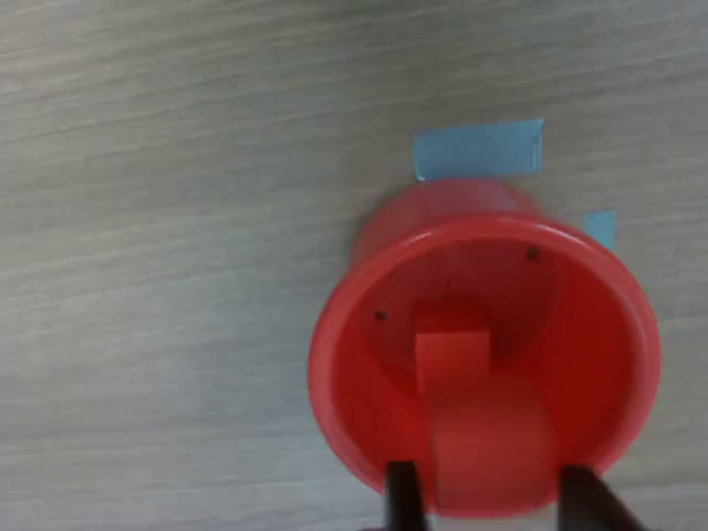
The spot at pixel (x=628, y=367) is how far from the camera? Tell me briefly.
The camera is 188 millimetres from the spot at pixel (x=628, y=367).
Depth estimate for the spot at pixel (x=114, y=194), please. Tell me briefly.
It's roughly 244 millimetres from the lens.
How far away does the spot at pixel (x=625, y=74) sit from the point where this was shot? Tell me briefly.
Maybe 223 millimetres.
Need depth of the spot at pixel (x=100, y=37) from the camera. Tell me briefly.
I'd say 223 millimetres.
What's the depth of the spot at pixel (x=651, y=288) in this frame? Tell me briefly.
The depth is 253 millimetres.
Guess how far the spot at pixel (x=246, y=320) is from the lens. Tell me briefly.
It's roughly 262 millimetres from the lens.
How far does the spot at pixel (x=368, y=80) lie from the point of view of this shot? Tell me briefly.
226 millimetres from the camera.
